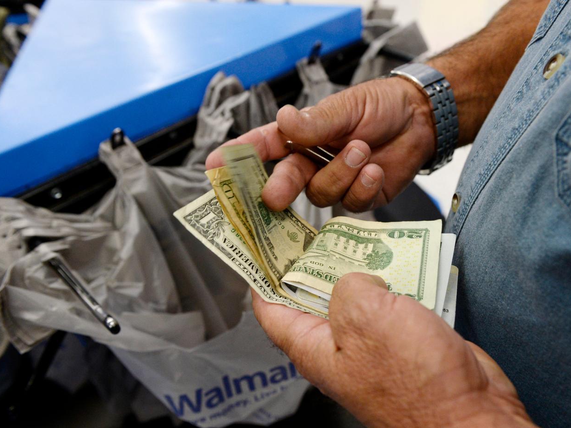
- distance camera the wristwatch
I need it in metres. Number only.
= 0.297
